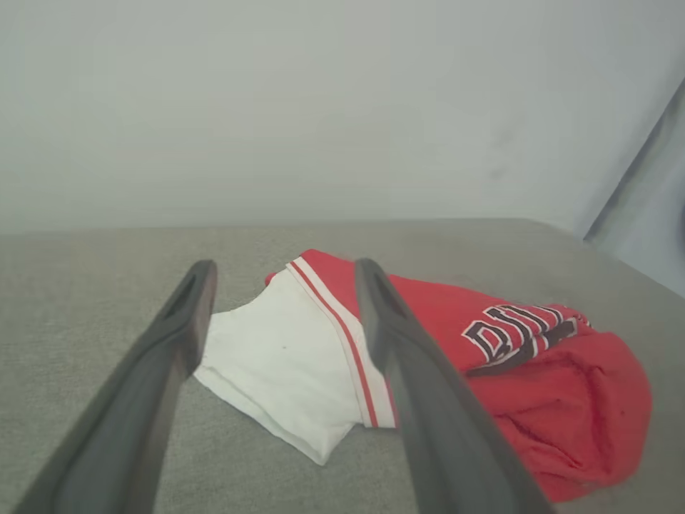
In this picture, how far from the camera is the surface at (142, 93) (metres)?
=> 0.459 m from the camera.
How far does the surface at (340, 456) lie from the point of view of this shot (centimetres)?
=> The depth is 21.3 cm.
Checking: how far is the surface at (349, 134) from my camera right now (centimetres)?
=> The camera is 63.7 cm from the surface at (349, 134).
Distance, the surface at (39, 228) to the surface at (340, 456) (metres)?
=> approx 0.582 m
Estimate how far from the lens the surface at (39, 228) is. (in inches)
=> 19.3 in.
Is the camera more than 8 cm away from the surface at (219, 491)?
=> Yes
